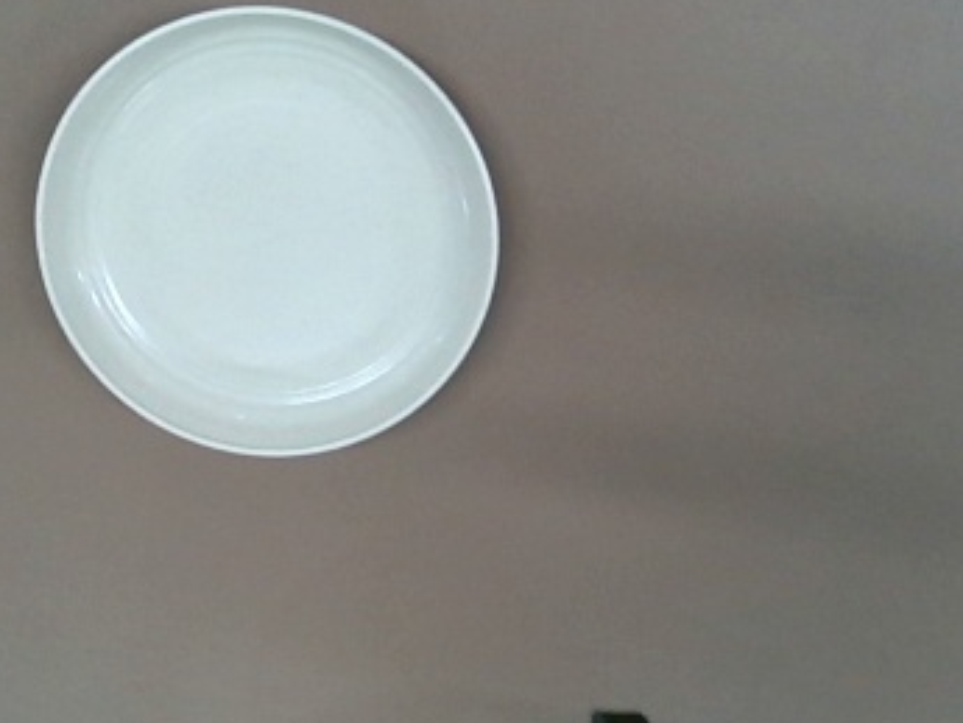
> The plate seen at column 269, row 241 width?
Approximately 19.8 centimeters.
